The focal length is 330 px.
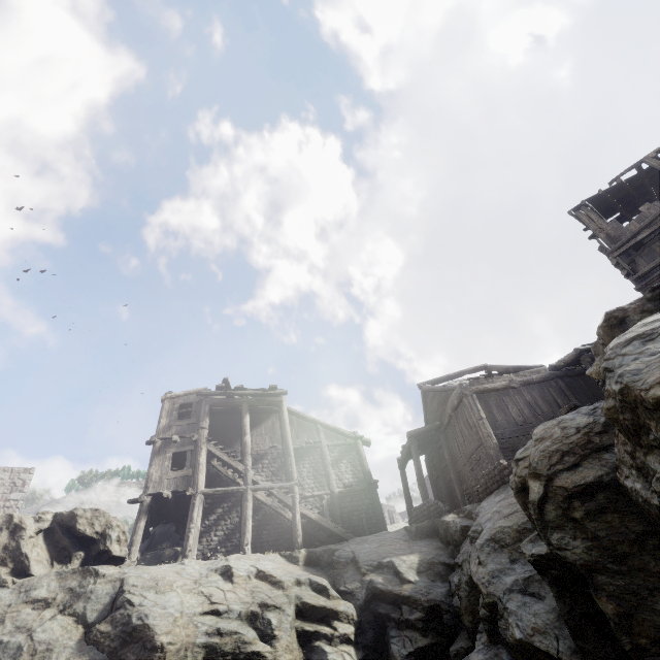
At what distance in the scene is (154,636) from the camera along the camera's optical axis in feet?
25.5

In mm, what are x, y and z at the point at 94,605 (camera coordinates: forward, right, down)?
(8711, -6220, 7282)

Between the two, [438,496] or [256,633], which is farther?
[438,496]

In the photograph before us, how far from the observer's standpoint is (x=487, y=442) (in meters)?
14.9

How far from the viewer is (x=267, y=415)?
21.8 m

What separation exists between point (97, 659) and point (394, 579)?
27.8 ft

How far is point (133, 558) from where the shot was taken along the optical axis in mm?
13703

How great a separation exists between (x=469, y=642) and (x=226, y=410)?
54.2 feet

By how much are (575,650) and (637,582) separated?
1752 mm

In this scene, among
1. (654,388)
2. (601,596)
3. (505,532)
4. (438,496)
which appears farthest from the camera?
(438,496)

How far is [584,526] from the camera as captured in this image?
4539 millimetres

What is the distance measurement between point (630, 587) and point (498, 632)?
3950 mm

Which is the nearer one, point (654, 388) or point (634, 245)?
point (654, 388)

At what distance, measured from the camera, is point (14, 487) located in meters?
20.7

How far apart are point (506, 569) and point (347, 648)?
620cm

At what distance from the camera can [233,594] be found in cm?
1010

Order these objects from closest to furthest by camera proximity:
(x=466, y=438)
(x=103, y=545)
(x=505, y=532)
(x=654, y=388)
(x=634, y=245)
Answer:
(x=654, y=388), (x=505, y=532), (x=103, y=545), (x=634, y=245), (x=466, y=438)

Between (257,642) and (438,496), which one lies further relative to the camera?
(438,496)

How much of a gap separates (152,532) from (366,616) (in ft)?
39.3

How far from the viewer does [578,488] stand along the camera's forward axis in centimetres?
470

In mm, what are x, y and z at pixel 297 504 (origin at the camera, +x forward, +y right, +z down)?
(16406, -1615, 8690)

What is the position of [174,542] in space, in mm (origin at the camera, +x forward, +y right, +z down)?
(16250, -7643, 10486)

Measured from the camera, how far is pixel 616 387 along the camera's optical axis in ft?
11.2
